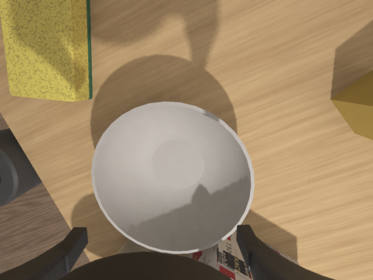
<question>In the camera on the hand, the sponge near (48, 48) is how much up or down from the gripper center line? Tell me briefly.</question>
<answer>Moving 12.0 cm up aligns it.</answer>
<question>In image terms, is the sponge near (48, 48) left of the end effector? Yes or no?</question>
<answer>yes</answer>
